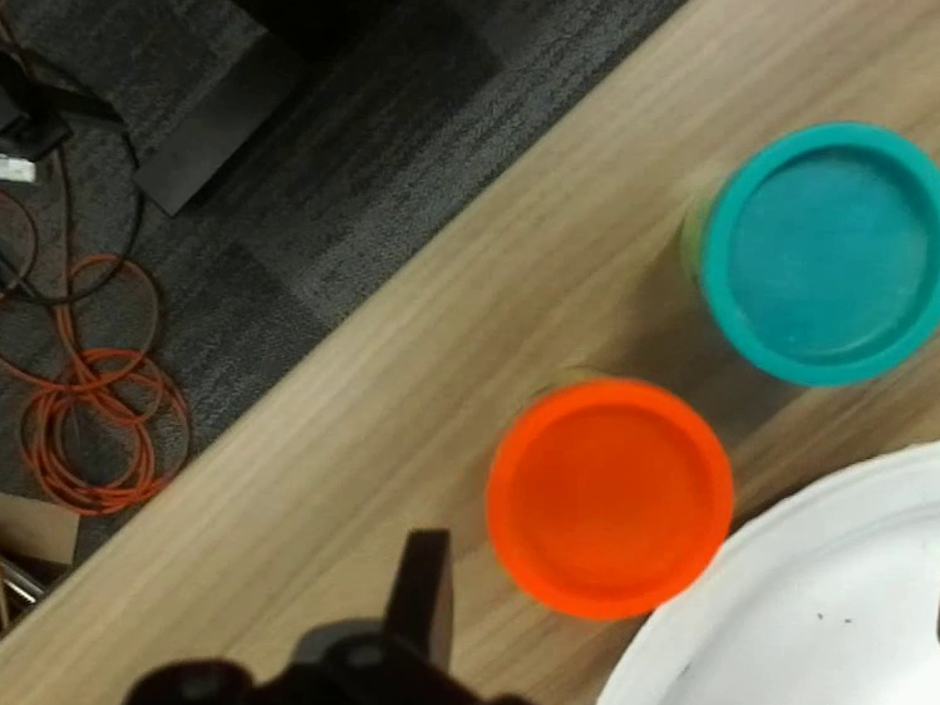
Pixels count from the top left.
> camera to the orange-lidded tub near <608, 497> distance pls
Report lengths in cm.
approximately 19.3 cm
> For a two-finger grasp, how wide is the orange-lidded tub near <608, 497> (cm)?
approximately 5.1 cm
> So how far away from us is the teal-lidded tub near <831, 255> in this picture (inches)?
approximately 7.2 in
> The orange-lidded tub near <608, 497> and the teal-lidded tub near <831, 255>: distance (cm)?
approximately 6.6 cm
